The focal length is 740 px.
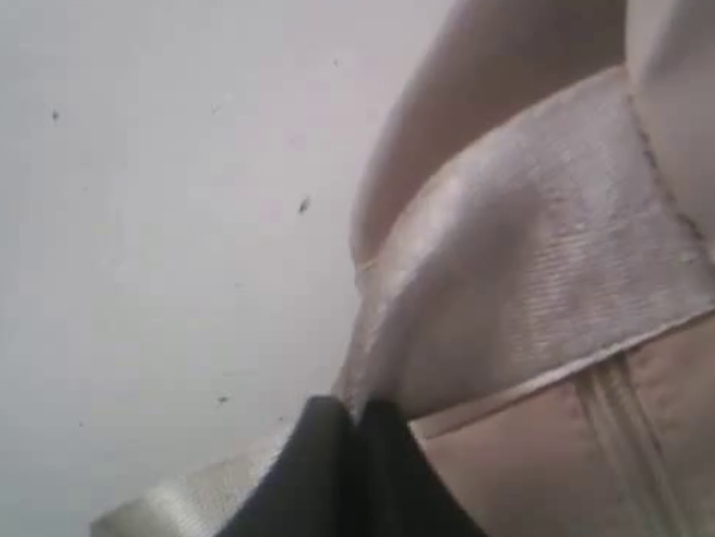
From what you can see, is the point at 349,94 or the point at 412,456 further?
the point at 349,94

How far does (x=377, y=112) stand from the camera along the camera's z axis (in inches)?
8.06

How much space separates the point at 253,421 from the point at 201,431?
15mm

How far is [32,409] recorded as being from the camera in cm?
20.6

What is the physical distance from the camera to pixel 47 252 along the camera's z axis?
21.3cm

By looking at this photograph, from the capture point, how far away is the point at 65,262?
8.30 inches

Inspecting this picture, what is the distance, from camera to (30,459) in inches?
8.04

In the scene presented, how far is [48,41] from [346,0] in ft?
0.301

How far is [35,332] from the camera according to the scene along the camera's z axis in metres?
0.210

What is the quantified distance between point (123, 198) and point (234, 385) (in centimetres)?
6.3

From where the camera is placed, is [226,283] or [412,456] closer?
[412,456]

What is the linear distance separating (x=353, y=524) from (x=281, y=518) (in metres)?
0.025

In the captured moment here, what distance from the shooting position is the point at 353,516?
0.104m

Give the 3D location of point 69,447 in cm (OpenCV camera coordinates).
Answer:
(-7.8, 4.9, 20.2)

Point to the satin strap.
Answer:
[549,265]

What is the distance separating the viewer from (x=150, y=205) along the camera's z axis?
0.210 m

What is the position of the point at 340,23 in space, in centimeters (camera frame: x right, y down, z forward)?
(-0.5, -7.1, 21.2)
